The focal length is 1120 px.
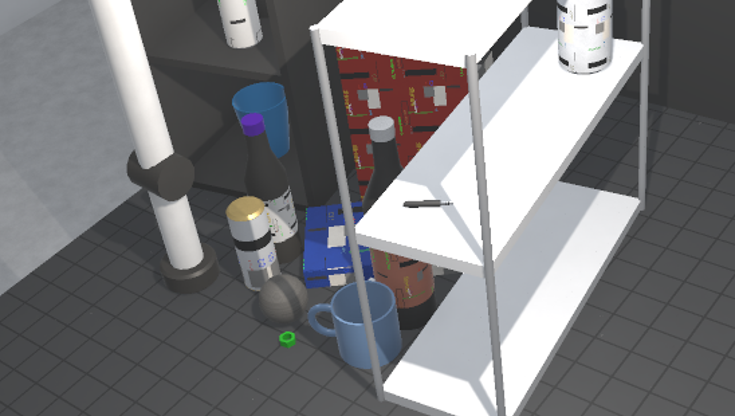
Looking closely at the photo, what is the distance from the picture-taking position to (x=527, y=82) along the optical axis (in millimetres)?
1402

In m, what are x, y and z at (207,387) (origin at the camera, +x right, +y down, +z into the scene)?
(-0.207, 0.231, 1.430)

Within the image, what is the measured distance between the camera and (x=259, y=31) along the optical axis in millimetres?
1619

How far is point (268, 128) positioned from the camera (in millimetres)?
1750

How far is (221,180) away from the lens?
1.770 m

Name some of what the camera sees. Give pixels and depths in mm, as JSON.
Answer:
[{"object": "mug", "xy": [354, 333], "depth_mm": 1384}, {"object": "cup", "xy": [272, 117], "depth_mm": 1740}]

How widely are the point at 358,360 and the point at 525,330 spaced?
0.697 ft

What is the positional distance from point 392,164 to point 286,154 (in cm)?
49.8

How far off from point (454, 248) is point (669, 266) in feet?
1.488

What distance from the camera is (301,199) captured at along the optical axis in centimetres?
170.2

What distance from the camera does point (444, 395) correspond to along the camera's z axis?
4.414 ft

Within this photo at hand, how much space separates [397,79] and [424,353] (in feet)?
1.281

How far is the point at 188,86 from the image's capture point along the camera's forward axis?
1760 millimetres

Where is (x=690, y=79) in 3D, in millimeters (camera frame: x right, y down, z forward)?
(514, -204, 1812)

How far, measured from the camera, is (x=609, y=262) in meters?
1.519
